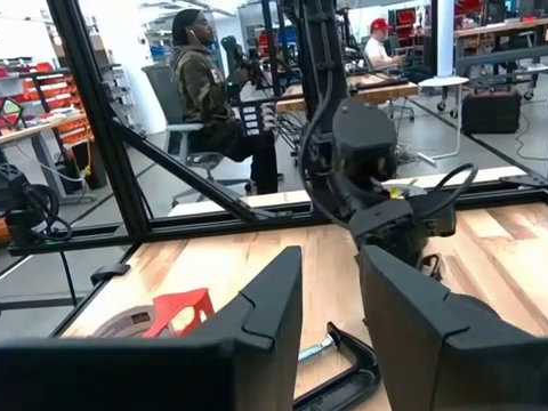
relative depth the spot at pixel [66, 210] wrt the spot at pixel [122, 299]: 112.5 in
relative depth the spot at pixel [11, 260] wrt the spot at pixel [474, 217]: 82.5 in
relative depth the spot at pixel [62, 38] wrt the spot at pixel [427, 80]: -88.8 in
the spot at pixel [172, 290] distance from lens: 21.6 in
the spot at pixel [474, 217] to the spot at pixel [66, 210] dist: 140.6 in
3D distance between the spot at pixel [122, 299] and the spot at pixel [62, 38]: 16.5 in
